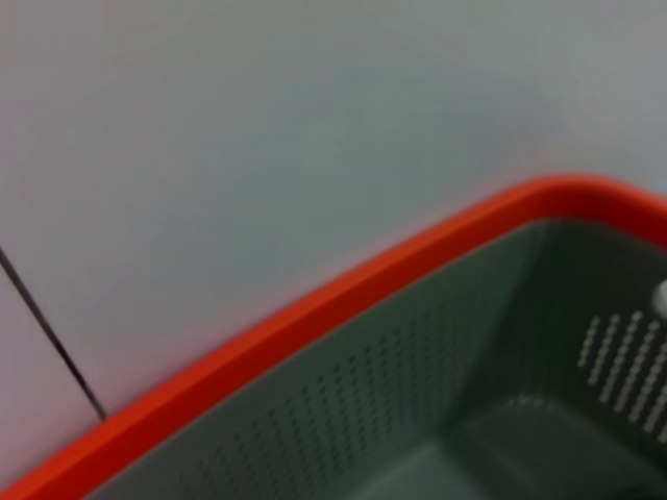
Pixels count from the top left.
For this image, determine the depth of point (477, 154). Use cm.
31.0
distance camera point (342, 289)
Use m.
0.296
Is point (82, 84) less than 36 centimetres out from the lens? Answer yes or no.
Yes
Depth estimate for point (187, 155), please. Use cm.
22.4
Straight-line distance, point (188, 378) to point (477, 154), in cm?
17.1
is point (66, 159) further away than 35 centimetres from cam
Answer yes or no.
No
